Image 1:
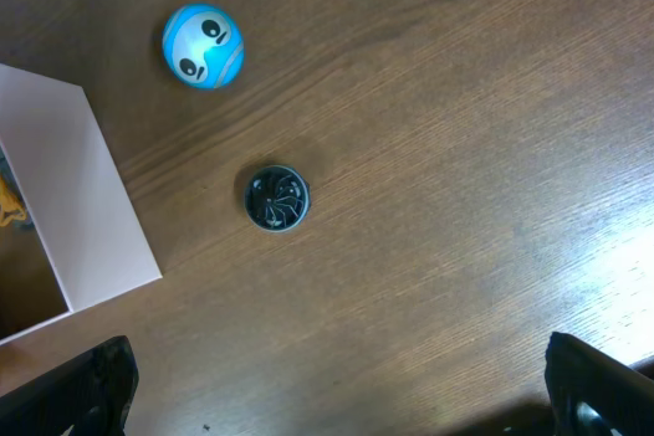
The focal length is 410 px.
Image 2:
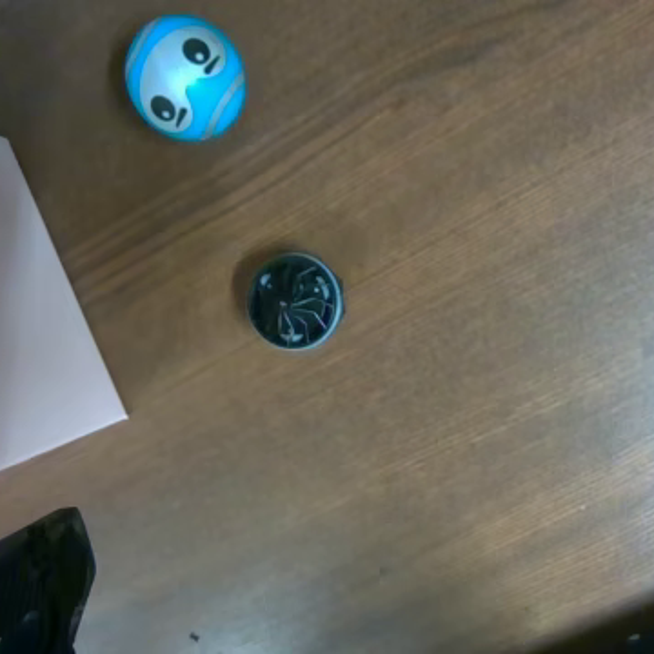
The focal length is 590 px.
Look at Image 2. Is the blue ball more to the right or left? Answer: left
